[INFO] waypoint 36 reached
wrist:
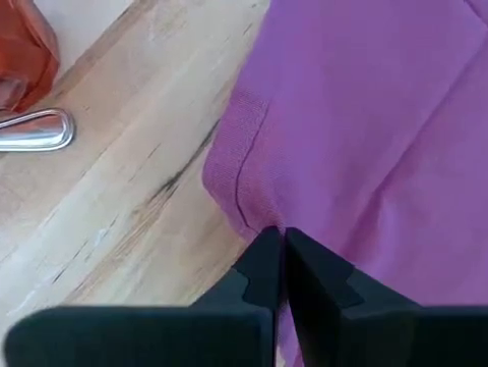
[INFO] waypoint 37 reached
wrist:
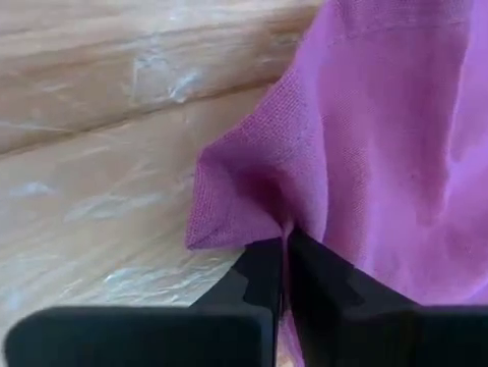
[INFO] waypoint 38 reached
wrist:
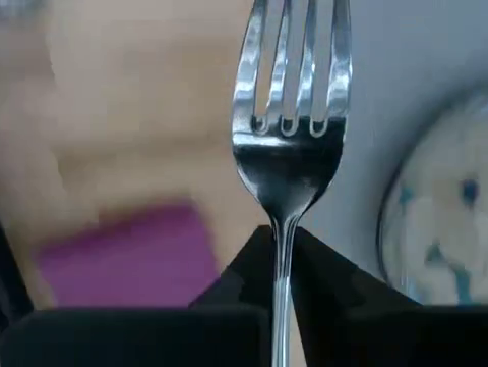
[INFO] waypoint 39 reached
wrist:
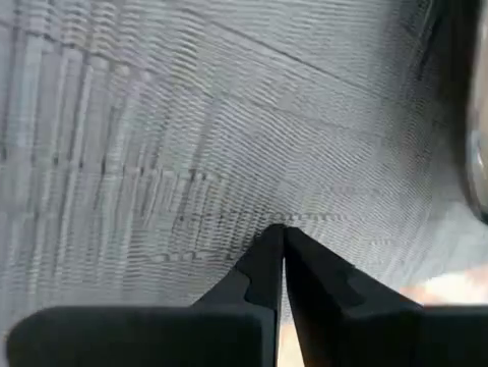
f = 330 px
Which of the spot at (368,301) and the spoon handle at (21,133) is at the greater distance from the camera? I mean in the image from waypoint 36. The spoon handle at (21,133)
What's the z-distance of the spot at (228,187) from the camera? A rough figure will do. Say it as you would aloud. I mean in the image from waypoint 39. Nine centimetres
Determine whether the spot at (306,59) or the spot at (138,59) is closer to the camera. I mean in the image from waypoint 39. The spot at (138,59)
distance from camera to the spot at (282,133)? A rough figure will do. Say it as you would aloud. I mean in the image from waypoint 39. Nine centimetres
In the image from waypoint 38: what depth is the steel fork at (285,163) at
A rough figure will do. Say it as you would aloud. Nine centimetres
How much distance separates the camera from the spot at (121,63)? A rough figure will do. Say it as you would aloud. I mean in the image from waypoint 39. Seven centimetres
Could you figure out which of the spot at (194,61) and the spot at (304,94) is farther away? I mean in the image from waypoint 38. The spot at (194,61)
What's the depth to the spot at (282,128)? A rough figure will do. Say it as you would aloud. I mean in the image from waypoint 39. Nine centimetres
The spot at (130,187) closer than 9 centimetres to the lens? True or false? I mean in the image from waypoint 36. False
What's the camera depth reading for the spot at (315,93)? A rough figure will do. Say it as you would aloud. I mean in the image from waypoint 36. Seventeen centimetres
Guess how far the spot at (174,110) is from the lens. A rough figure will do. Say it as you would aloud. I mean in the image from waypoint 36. Eighteen centimetres
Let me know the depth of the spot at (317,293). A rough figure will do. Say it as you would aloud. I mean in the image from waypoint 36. Seven centimetres
